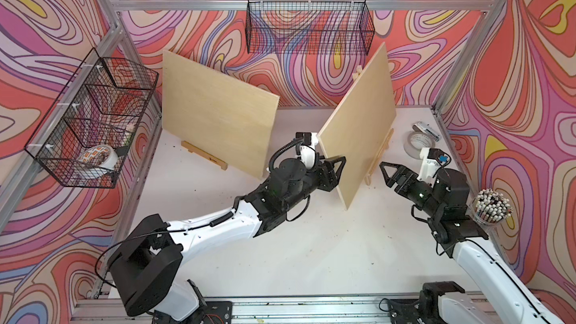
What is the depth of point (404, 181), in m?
0.715
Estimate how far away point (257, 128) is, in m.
0.874
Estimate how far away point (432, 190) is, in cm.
66.0
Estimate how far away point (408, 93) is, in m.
1.220
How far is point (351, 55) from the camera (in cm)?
109.4
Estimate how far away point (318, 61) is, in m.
1.101
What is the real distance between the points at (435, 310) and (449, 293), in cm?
5.1
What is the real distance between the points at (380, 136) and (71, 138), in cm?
88.8
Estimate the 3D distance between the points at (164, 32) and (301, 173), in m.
0.744
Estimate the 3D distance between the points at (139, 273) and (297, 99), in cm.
91.5
